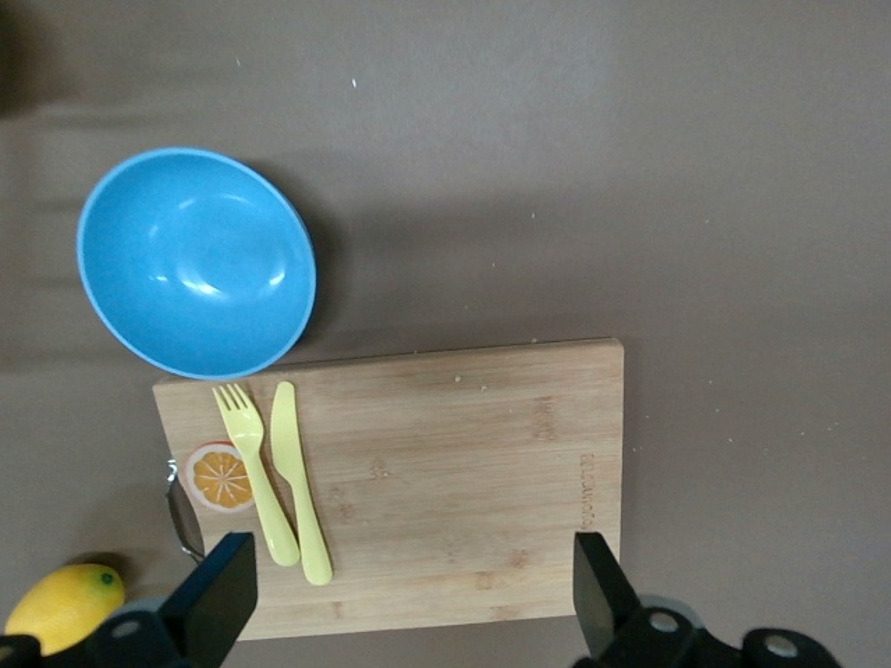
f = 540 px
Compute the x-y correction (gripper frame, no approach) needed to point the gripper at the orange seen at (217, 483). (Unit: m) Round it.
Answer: Left by 0.16 m, down by 0.06 m
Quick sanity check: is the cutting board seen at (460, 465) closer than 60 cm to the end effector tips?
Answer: Yes
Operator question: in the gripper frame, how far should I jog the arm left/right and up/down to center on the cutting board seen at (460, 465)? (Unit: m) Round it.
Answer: Right by 0.02 m, down by 0.05 m
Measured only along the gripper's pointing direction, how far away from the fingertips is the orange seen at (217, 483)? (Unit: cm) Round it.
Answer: 22 cm
